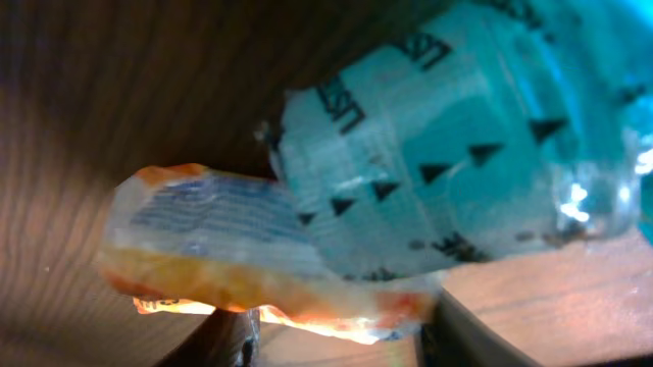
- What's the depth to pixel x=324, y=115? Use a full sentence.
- Looking through the camera, pixel x=324, y=115 is about 0.047 m away.
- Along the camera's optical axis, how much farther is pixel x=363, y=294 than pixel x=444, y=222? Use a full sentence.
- Relative to pixel x=444, y=222, pixel x=363, y=294 is further back by 0.024 m.
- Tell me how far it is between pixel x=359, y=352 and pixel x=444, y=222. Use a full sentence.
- distance from pixel x=359, y=352 to pixel x=444, y=222 is roughly 0.174 m
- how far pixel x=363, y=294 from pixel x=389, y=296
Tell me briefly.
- Straight-line distance, pixel x=363, y=294 to pixel x=389, y=296: 0.006 m.
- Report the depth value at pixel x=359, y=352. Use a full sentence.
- Seen from the camera, pixel x=359, y=352 lies at a depth of 0.192 m.
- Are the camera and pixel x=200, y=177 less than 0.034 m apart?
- No
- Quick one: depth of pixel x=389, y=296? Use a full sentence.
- Seen from the camera, pixel x=389, y=296 lies at a depth of 0.071 m.
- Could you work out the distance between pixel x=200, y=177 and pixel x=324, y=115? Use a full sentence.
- The actual distance between pixel x=200, y=177 and pixel x=324, y=115 is close to 0.041 m.
